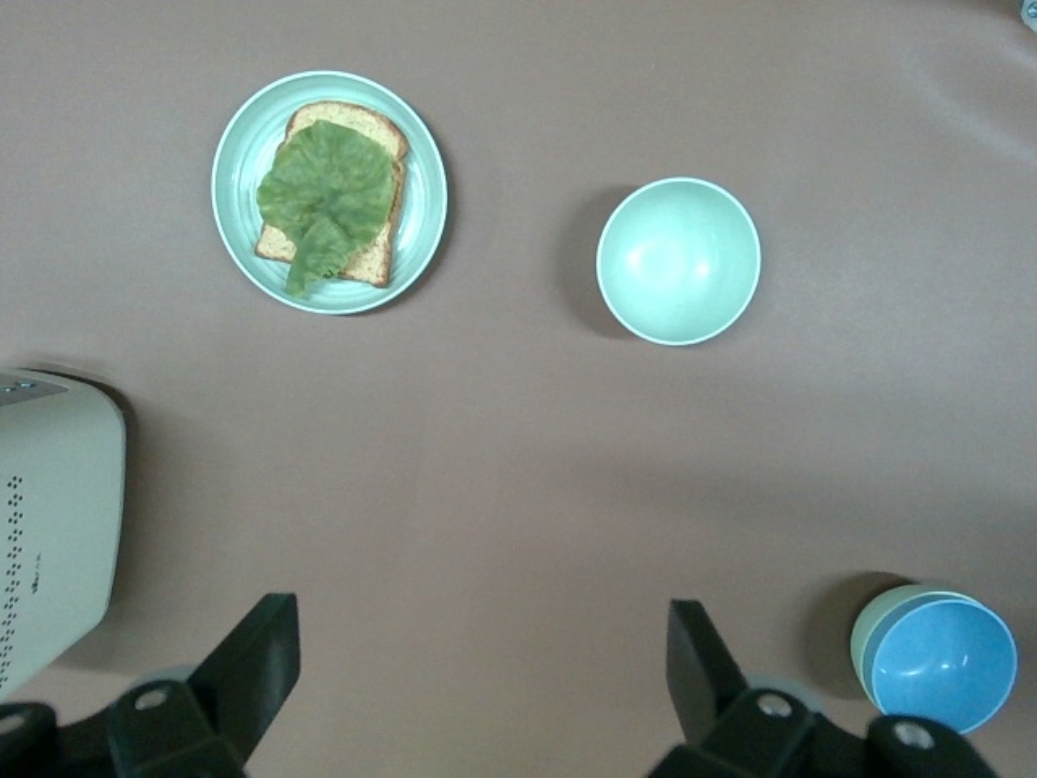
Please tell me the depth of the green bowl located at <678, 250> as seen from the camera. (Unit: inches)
Roughly 21.9 inches
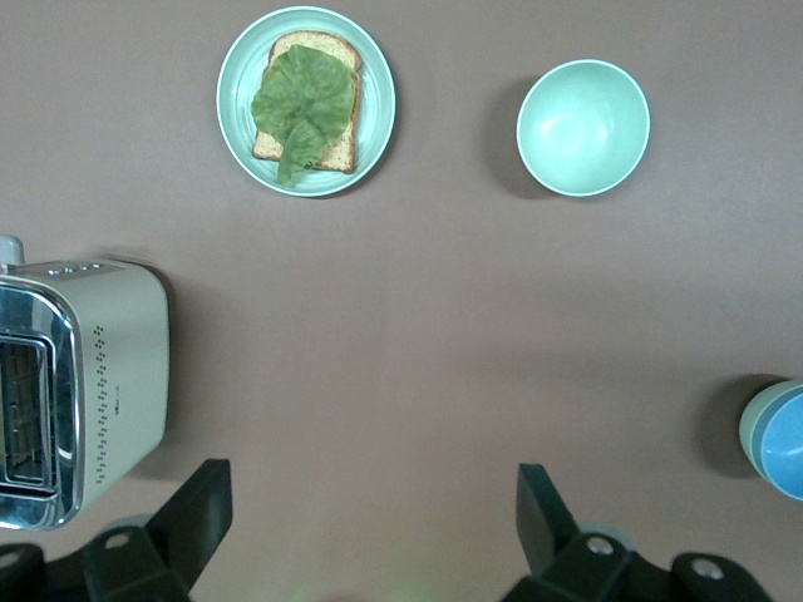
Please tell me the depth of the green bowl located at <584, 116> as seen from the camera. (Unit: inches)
Roughly 21.1 inches
